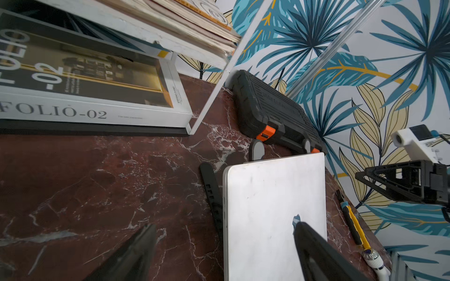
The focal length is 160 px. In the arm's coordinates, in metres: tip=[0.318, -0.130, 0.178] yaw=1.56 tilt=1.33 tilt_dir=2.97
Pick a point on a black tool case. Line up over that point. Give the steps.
Black tool case: pixel (274, 120)
Going straight down, the gripper lands at: (151, 274)
Offset right in the picture ≈ 0.220 m
Offset up in the picture ≈ 0.341 m
Picture right, in the arm's axes = (cos(yaw), sin(yaw)) = (cos(1.56), sin(1.56)) = (0.011, 1.000)
Picture up, in the arm's axes = (-sin(yaw), cos(yaw)) = (-1.000, 0.011)
Move = offset right × picture right + offset up × picture up = 0.220 × (0.011, 1.000) + 0.341 × (-1.000, 0.011) = (-0.339, 0.224) m
Goal = tip + move = (0.318, -0.130) + (-0.339, 0.224) = (-0.021, 0.094) m
Length of the move = √((-0.339)² + 0.224²) = 0.406 m
Lined up before moving (within 0.02 m)? 0.406 ≥ 0.02, so no
